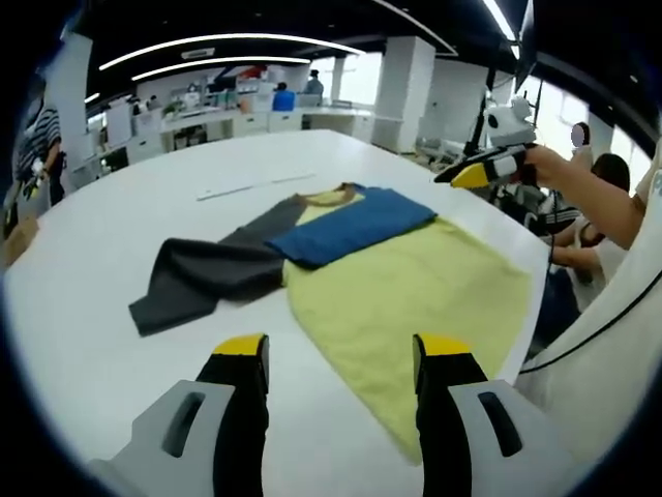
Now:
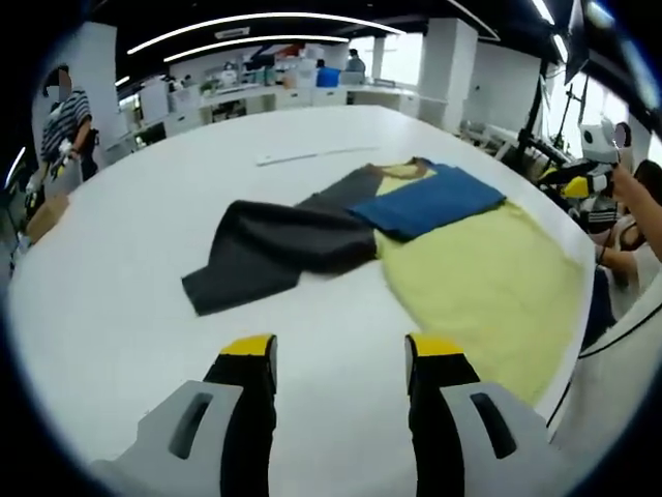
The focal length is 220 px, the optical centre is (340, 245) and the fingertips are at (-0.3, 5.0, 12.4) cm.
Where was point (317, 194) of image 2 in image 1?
[241, 228]
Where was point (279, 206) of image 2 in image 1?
[204, 242]
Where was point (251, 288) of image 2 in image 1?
[178, 314]
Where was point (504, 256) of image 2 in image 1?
[426, 274]
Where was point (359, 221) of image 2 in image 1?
[274, 252]
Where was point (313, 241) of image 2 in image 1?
[228, 274]
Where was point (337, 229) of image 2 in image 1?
[251, 261]
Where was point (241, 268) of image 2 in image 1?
[172, 297]
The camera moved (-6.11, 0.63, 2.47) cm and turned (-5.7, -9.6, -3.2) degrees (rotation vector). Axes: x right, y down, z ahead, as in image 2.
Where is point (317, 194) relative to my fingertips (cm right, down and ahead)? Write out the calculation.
In image 1: (241, 228)
Lens distortion: too large to triangulate
Estimated depth ≈ 30.2 cm
Right of the camera ≈ -3.2 cm
Down from the camera ≈ -7.2 cm
Offset = (right, down, depth) - fingertips = (-3.2, -7.2, 30.2) - (-0.3, 5.0, 12.4) = (-2.9, -12.2, 17.8) cm
Between the fingers? no
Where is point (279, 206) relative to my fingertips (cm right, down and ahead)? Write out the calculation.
In image 1: (204, 242)
Lens distortion: too large to triangulate
Estimated depth ≈ 23.6 cm
Right of the camera ≈ -6.7 cm
Down from the camera ≈ -4.3 cm
Offset = (right, down, depth) - fingertips = (-6.7, -4.3, 23.6) - (-0.3, 5.0, 12.4) = (-6.4, -9.3, 11.2) cm
Between the fingers? no
